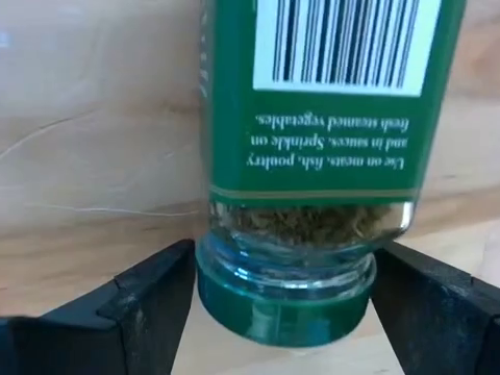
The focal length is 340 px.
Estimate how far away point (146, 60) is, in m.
0.088
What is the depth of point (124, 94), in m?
0.090
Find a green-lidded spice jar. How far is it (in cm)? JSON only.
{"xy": [325, 69], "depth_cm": 5.4}
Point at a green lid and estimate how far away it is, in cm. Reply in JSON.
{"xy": [276, 322], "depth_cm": 7.6}
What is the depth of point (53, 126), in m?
0.090
